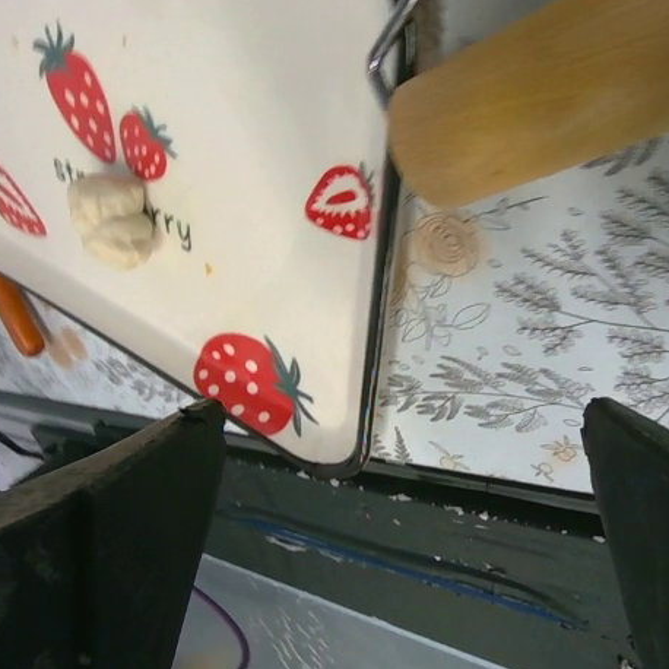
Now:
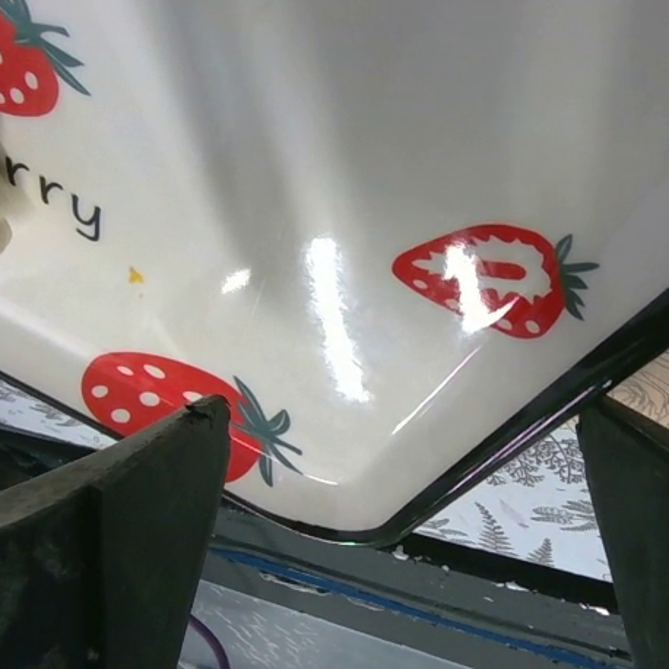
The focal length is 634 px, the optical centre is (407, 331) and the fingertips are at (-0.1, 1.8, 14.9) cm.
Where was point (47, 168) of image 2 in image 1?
[166, 208]
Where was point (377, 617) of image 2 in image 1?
[339, 569]
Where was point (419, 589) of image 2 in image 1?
[363, 528]
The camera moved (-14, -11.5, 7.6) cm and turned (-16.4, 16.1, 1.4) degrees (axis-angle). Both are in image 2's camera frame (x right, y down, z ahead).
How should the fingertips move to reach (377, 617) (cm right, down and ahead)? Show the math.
Same point in image 1: (339, 569)
Lens distortion: small
Corrected for the turn = (339, 569) rotated by (16.4, -16.1, -1.4) degrees = (162, 389)
Shift in y = 389 - 617 = -228 px
Pixels from centre = 389 - 331 = 58 px
Depth = (focal length * move down - pixels from centre * move ahead) / shift = (634 * (-11.5) - 58 * 7.6) / (-228) = (-7291 - 440.8) / (-228) = -7731.8 / (-228) = 33.9 cm
Right of the camera = (x - centre x) * depth / focal length = (377 - 407) * 33.9 / 634 = -1.6 cm
Down from the camera = (y - centre y) * depth / focal length = (617 - 331) * 33.9 / 634 = 15.3 cm
Offset = (right, down, depth) - fingertips = (-1.6, 15.3, 33.9) - (-0.1, 1.8, 14.9) = (-1.5, 13.5, 19.0) cm
Would the fingertips close on that exact spot? no
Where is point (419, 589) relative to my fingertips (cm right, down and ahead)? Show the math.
Same point in image 1: (363, 528)
Lens distortion: small
Corrected for the turn = (363, 528) rotated by (16.4, -16.1, -1.4) degrees = (184, 348)
Shift in y = 348 - 589 = -241 px
Pixels from centre = 348 - 331 = 17 px
Depth = (focal length * move down - pixels from centre * move ahead) / shift = (634 * (-11.5) - 17 * 7.6) / (-241) = (-7291 - 129.2) / (-241) = -7420.2 / (-241) = 30.8 cm
Right of the camera = (x - centre x) * depth / focal length = (419 - 407) * 30.8 / 634 = 0.6 cm
Down from the camera = (y - centre y) * depth / focal length = (589 - 331) * 30.8 / 634 = 12.5 cm
Offset = (right, down, depth) - fingertips = (0.6, 12.5, 30.8) - (-0.1, 1.8, 14.9) = (0.7, 10.7, 15.9) cm
Would the fingertips close on that exact spot? no
